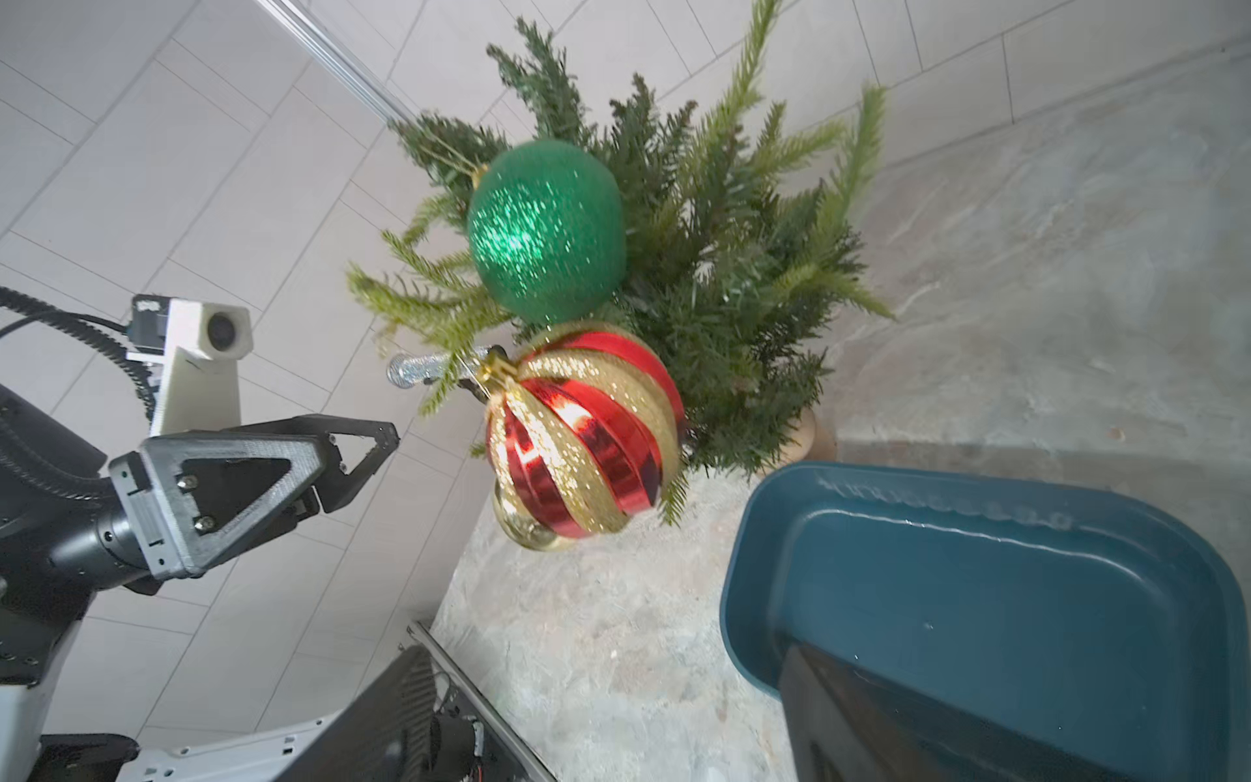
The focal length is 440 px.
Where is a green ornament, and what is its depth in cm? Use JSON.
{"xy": [545, 207], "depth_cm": 13.6}
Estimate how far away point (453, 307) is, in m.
0.18
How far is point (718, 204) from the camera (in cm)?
22.2
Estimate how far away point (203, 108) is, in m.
0.62
